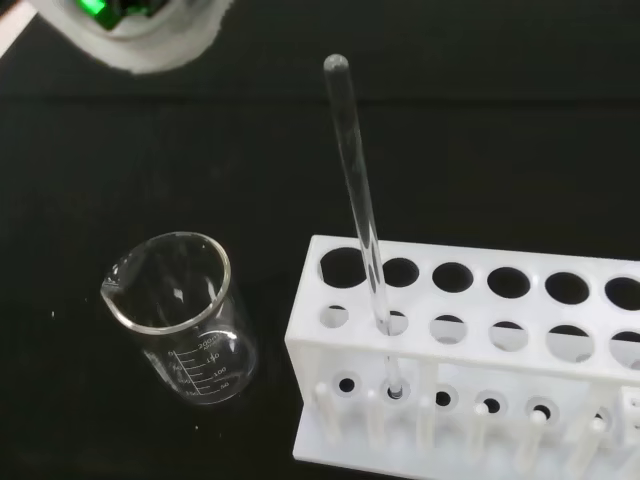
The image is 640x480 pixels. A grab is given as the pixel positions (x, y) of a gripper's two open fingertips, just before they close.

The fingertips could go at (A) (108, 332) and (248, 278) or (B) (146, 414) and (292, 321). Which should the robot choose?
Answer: A

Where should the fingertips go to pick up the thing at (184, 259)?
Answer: [[109, 347], [252, 272]]

